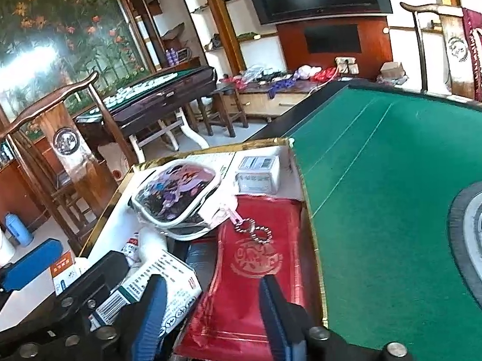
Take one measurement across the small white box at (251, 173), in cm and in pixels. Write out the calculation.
Actual span ≈ 4.8 cm
Edges: (236, 173), (279, 175)
Apparent span = √((279 − 236)² + (175 − 173)²) = 43 px
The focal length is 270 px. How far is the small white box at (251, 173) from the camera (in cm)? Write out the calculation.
Depth = focal length × actual span / apparent span = 270 × 4.8 / 43 = 30.1 cm
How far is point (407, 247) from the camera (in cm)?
19.5
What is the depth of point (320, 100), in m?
0.504
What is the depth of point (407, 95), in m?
0.435
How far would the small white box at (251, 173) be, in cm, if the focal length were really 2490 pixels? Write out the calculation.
Depth = focal length × actual span / apparent span = 2490 × 4.8 / 43 = 278.0 cm
